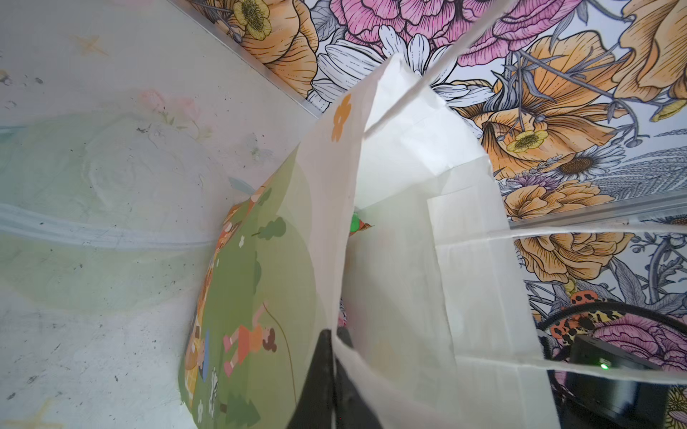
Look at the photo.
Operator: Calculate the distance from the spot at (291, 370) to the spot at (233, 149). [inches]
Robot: They're about 11.7 in apart.
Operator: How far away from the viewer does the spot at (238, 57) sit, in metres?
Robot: The spot at (238, 57) sits about 0.379 m away.
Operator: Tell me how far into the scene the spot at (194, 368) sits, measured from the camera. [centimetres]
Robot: It's roughly 20.6 cm from the lens.
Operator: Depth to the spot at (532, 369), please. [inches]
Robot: The depth is 6.1 in.
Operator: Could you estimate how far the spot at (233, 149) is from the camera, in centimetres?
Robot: The depth is 33.4 cm.
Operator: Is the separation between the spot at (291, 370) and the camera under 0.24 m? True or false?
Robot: True.
